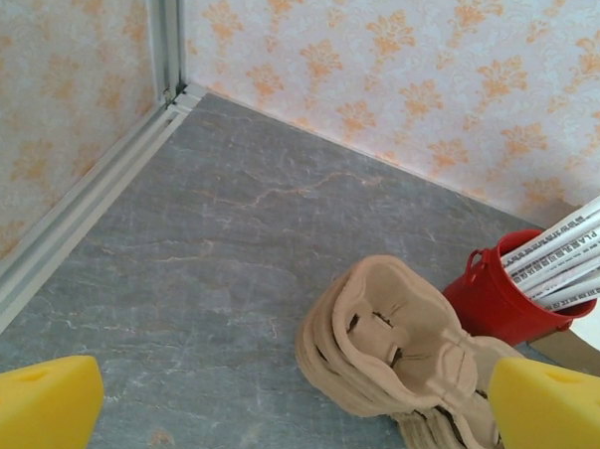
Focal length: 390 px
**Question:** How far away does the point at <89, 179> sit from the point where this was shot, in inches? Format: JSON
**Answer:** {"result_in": 18.7}

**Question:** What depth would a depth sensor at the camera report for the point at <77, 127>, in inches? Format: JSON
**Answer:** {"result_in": 18.2}

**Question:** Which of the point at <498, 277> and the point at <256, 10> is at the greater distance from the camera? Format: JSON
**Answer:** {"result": "point at <256, 10>"}

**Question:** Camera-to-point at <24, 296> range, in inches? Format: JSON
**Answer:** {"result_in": 14.3}

